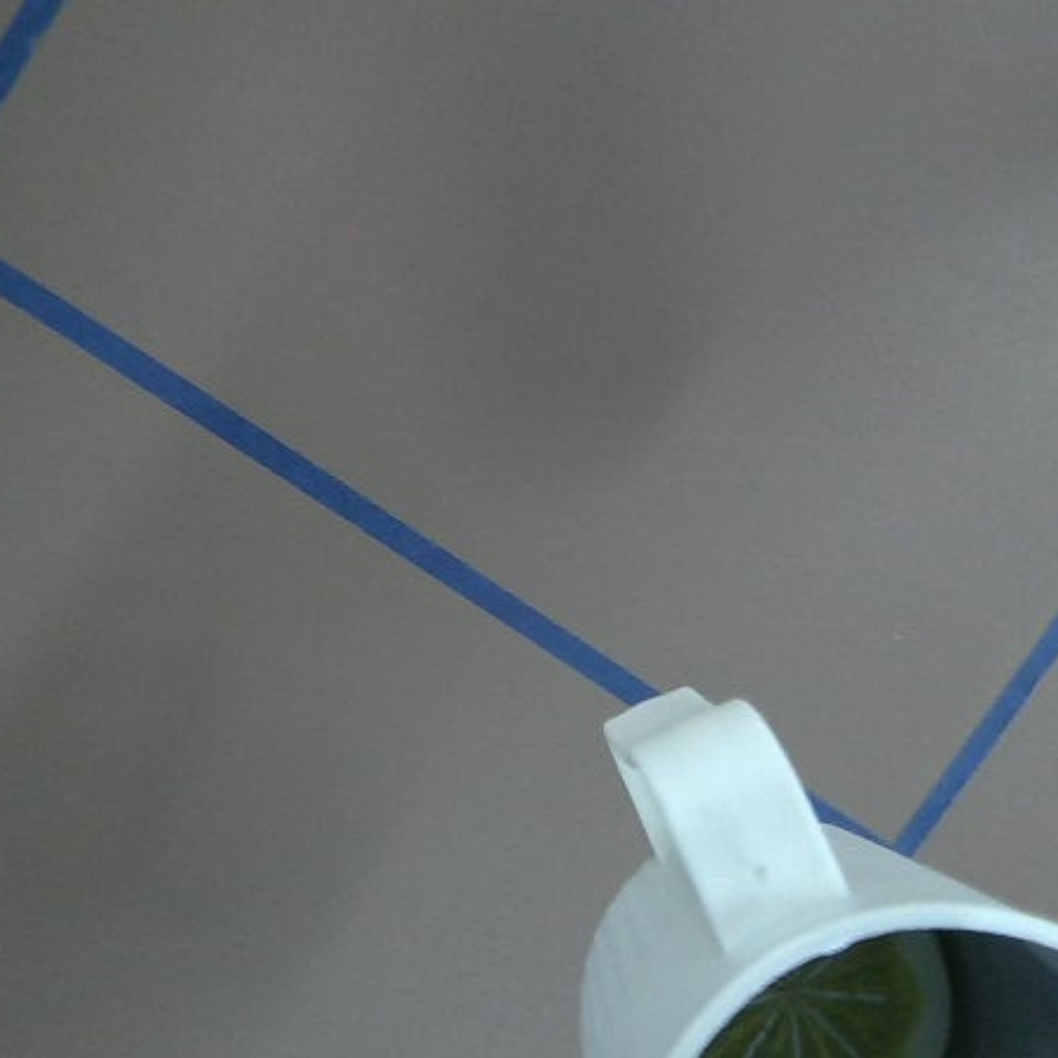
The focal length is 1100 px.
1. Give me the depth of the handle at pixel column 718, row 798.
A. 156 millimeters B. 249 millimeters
A
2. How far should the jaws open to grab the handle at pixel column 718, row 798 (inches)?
0.9 inches
